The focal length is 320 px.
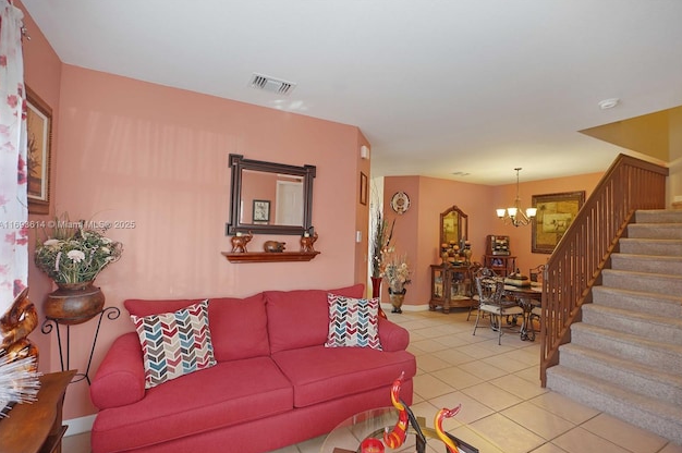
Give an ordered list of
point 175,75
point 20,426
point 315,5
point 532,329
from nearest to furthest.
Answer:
point 20,426
point 315,5
point 175,75
point 532,329

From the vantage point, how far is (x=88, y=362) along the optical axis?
228 cm

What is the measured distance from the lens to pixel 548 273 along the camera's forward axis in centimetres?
303

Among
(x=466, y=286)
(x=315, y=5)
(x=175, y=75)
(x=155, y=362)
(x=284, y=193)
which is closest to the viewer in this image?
(x=315, y=5)

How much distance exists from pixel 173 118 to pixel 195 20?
1.01m

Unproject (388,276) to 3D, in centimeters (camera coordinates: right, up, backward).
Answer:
(86, -90, -581)

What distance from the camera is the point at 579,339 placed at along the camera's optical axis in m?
3.04

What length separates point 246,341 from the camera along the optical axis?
7.76 feet

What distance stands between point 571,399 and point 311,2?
3.54m

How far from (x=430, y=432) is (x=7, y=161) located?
225cm

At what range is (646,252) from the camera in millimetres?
3477

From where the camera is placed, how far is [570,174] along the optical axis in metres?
5.66

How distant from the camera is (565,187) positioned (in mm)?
5830

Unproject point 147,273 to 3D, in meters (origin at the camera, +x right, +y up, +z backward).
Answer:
(-1.48, -0.36, -2.46)

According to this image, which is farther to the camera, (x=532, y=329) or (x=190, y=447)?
(x=532, y=329)

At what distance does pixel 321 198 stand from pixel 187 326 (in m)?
1.62

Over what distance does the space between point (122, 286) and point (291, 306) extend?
126 centimetres

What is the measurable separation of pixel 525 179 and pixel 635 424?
4.71 meters

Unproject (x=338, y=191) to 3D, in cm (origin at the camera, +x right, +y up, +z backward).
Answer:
(-3, 36, -324)

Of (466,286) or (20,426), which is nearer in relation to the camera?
(20,426)

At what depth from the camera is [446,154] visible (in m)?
4.36

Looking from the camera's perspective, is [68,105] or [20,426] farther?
[68,105]

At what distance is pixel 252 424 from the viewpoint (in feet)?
6.14
